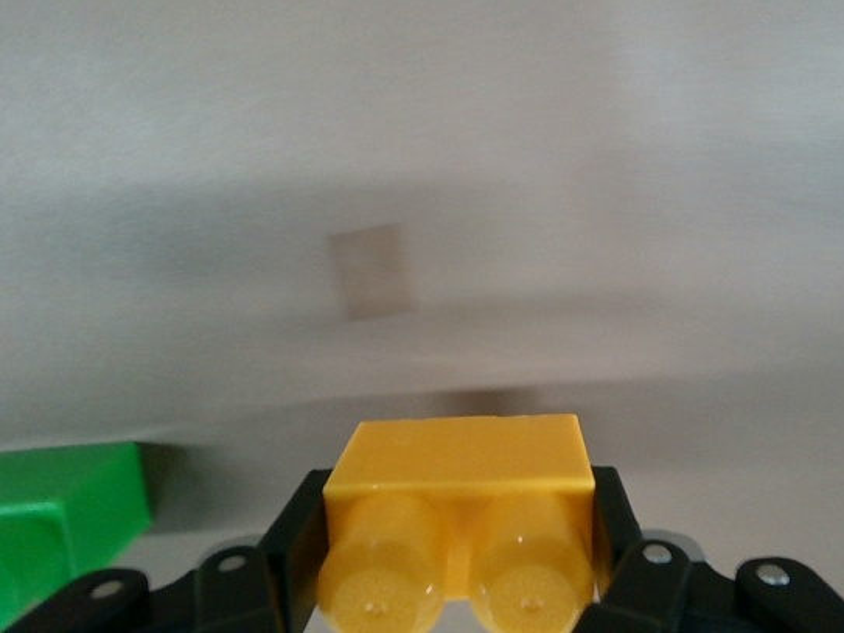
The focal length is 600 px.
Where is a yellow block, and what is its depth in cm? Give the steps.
Pixel: (446, 507)
Opposite edges: (328, 524), (591, 524)
Size in pixels = 591 - 328 = 263 px
Real size ~ 6.0 cm
Depth = focal length * real size / size in pixels = 600 * 6.0 / 263 = 13.7 cm
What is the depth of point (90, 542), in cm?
17.7
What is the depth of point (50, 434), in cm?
20.0
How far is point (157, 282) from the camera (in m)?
0.193
